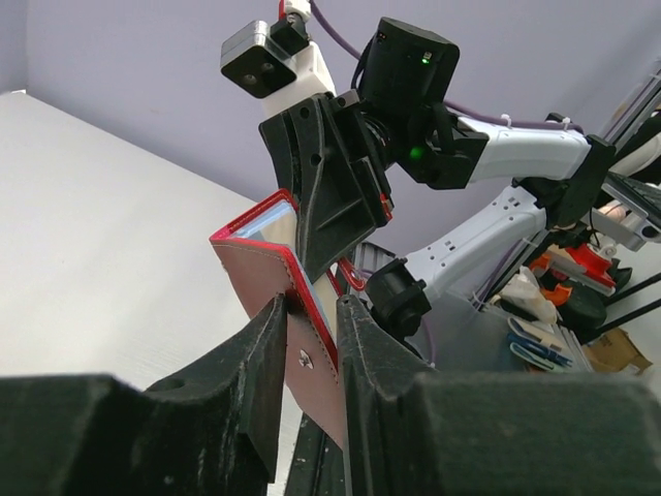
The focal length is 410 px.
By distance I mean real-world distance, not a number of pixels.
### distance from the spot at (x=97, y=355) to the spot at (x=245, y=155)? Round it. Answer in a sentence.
The straight-line distance between the spot at (x=97, y=355) and the spot at (x=245, y=155) is 0.51m.

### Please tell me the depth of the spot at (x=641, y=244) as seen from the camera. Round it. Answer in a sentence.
The distance between the lens and the spot at (x=641, y=244) is 0.76m.

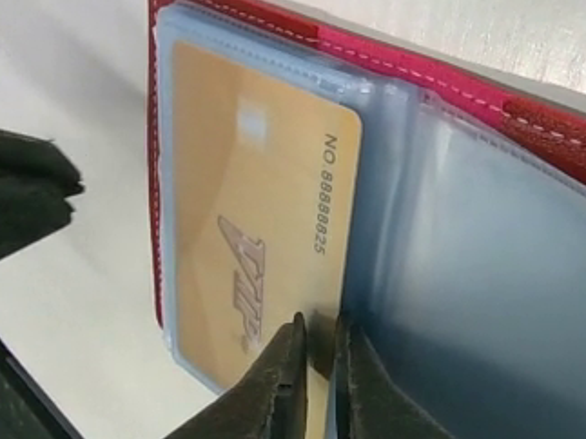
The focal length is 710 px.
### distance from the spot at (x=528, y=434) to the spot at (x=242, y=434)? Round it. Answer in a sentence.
The straight-line distance between the spot at (x=528, y=434) and the spot at (x=242, y=434) is 0.05m.

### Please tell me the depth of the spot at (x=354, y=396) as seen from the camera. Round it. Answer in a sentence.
The distance between the lens and the spot at (x=354, y=396) is 0.10m.

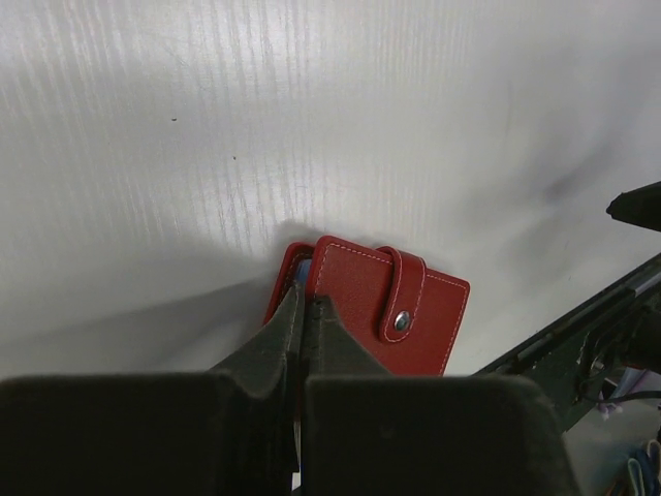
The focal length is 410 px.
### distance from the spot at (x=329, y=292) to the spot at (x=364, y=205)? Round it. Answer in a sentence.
The straight-line distance between the spot at (x=329, y=292) and the spot at (x=364, y=205) is 0.04m.

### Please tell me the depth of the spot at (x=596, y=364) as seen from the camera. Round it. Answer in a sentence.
The distance between the lens and the spot at (x=596, y=364) is 0.40m.

